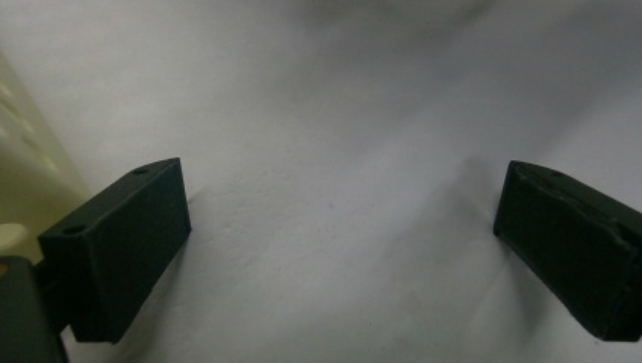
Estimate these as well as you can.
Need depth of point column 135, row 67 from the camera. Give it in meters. Roughly 0.121 metres.
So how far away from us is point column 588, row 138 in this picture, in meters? 0.112 metres or so.
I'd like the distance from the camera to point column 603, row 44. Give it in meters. 0.129 metres.
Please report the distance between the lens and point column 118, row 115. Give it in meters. 0.112 metres, roughly.
